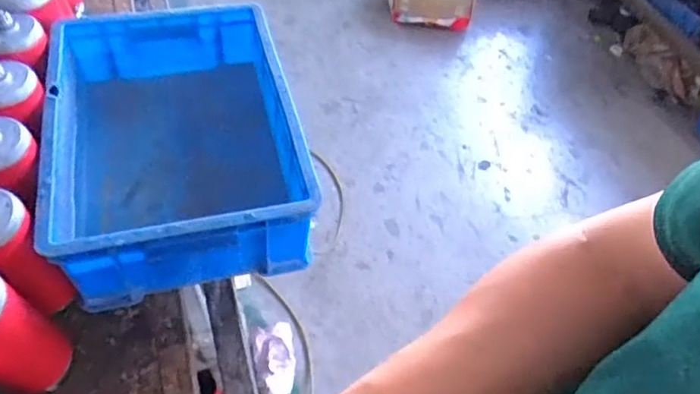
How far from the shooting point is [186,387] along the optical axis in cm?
60.6

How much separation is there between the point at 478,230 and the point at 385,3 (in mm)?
1075

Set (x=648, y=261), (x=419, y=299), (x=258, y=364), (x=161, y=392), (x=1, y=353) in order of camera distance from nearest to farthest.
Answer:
(x=648, y=261), (x=1, y=353), (x=161, y=392), (x=258, y=364), (x=419, y=299)

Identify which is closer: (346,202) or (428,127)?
(346,202)

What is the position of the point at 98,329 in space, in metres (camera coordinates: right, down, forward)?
(-0.297, 0.155, 0.630)

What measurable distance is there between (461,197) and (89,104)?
1229mm

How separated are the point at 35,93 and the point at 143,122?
0.162m

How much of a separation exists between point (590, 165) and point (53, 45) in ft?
5.424

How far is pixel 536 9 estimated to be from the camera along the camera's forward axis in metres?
2.254

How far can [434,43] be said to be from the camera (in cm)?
217.1

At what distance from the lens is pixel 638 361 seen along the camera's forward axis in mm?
253

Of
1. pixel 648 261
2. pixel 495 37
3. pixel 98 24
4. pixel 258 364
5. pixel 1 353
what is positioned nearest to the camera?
pixel 648 261

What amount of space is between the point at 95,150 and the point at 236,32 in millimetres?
274

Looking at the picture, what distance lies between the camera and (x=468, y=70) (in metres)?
2.067

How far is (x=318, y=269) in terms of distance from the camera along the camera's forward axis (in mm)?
1548

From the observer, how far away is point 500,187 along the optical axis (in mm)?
1753

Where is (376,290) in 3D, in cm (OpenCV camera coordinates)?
(7.5, 26.4, 152.4)

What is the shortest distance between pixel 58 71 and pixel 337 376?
993 mm

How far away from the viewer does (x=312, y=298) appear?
148.6 cm

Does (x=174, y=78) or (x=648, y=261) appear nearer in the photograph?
(x=648, y=261)

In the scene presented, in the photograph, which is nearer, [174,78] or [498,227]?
[174,78]

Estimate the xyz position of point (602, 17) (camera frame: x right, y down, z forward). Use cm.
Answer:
(100.6, -71.3, 211.1)

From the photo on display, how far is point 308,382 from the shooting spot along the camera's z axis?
1.360 meters
